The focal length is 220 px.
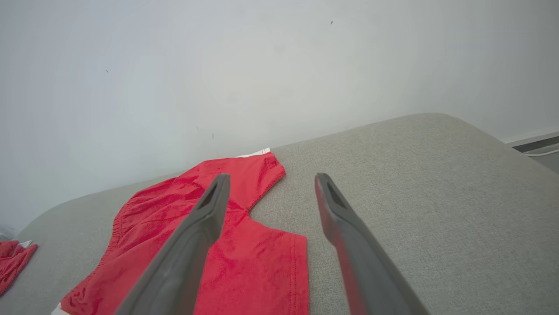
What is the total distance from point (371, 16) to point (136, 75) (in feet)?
1.905

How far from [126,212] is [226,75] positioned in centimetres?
37.3

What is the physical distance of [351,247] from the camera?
69mm

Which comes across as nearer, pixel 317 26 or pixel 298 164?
pixel 298 164

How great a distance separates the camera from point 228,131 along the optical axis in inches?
24.42

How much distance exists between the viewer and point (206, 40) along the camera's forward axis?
49.6 centimetres

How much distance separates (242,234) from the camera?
269 mm

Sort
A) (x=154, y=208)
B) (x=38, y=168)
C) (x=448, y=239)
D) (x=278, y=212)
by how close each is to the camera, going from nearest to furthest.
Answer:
(x=448, y=239)
(x=278, y=212)
(x=154, y=208)
(x=38, y=168)

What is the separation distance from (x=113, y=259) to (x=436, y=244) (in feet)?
1.240

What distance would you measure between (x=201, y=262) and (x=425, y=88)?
27.09 inches

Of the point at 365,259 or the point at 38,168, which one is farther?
the point at 38,168

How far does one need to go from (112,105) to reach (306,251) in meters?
0.628

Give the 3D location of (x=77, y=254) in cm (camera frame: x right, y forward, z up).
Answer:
(-32.4, 33.0, -15.9)

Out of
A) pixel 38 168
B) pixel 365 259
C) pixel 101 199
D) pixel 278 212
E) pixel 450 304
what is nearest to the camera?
pixel 365 259

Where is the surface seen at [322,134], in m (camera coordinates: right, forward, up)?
(0.131, 0.632, 0.065)

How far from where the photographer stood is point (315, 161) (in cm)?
38.4

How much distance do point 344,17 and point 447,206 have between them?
44.3cm

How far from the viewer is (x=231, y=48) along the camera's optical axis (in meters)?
0.507

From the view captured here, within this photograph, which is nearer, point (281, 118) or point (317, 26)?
point (317, 26)

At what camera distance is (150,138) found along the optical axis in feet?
2.044

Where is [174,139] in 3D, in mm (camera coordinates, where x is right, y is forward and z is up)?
(-305, 628, 48)

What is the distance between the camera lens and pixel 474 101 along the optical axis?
1.950 ft

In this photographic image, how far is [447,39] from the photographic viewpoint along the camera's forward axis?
50.6cm
